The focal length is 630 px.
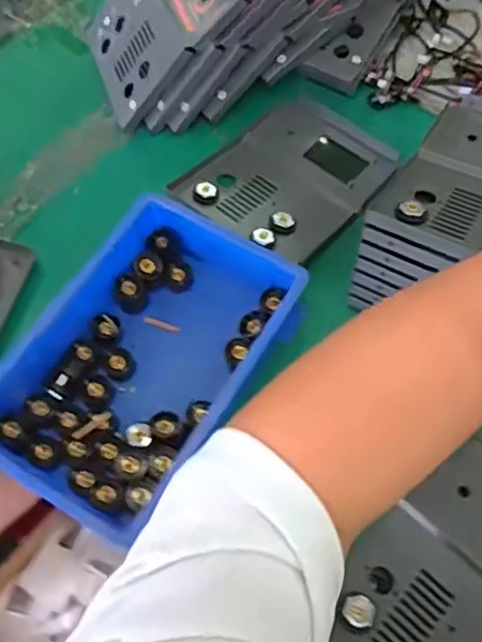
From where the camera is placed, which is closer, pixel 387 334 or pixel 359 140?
pixel 387 334

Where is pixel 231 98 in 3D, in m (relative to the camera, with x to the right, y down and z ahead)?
(-0.010, -0.279, 0.788)

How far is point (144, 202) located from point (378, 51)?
38.2 cm

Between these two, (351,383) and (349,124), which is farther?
(349,124)

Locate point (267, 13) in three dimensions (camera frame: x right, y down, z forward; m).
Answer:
(0.031, -0.357, 0.725)

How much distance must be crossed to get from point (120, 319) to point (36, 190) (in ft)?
0.762

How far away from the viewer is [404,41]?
2.744 feet

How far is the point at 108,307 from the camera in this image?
0.670 m

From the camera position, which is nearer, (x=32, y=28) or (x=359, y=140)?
(x=359, y=140)

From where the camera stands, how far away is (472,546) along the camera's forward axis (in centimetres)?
54.1

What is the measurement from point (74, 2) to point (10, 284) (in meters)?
0.461

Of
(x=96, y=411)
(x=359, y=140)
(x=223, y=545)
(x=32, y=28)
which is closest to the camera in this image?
(x=223, y=545)

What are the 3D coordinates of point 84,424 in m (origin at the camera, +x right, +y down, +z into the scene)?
(-0.151, 0.100, 0.626)

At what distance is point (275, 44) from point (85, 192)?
29.3 centimetres

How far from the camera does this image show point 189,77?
0.758m

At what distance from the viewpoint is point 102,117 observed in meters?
0.795

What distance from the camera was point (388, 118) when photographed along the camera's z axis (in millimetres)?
789

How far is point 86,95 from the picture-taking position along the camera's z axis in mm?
881

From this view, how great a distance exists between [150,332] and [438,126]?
385mm

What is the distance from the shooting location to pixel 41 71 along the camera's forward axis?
0.860m

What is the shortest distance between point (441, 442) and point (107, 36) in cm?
76.0

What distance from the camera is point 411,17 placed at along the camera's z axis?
851 millimetres

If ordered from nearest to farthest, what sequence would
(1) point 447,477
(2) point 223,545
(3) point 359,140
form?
(2) point 223,545, (1) point 447,477, (3) point 359,140
